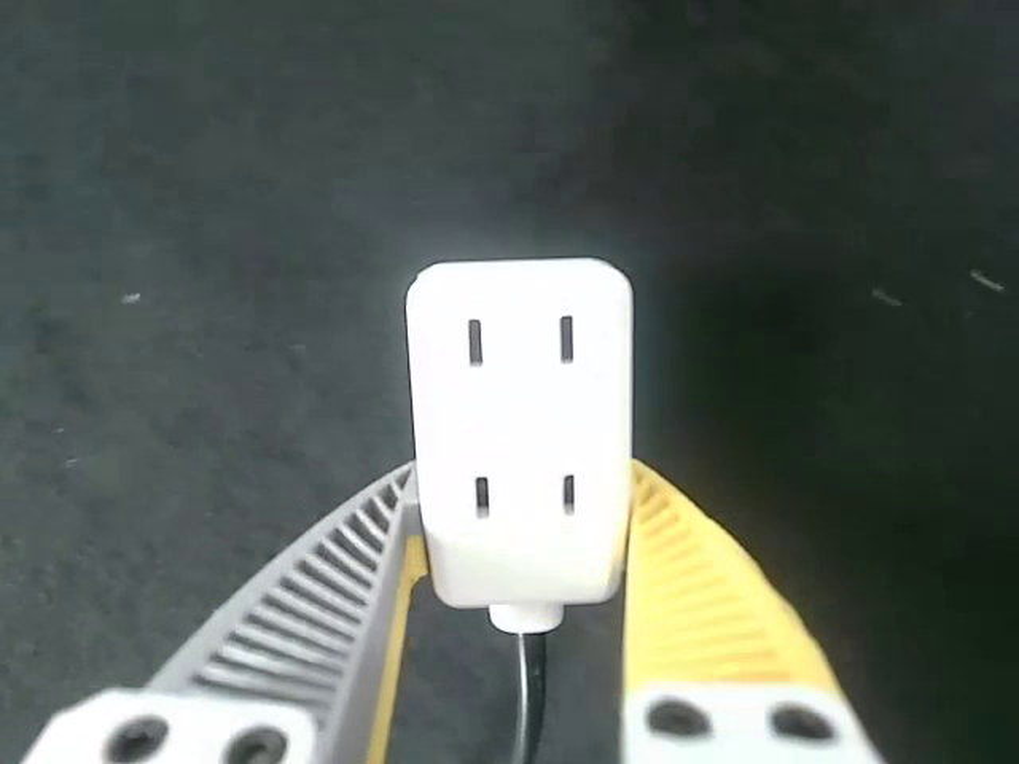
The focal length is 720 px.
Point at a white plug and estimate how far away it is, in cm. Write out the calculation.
Pixel: (521, 343)
Edges: (416, 445), (629, 445)
Span in the image = 629 - 416 = 213 px
Physical span ≈ 3.2 cm
Depth = focal length * physical span / span in the image = 720 * 3.2 / 213 = 10.8 cm
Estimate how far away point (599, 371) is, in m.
0.104
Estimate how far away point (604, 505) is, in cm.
11.0
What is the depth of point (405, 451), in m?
0.160
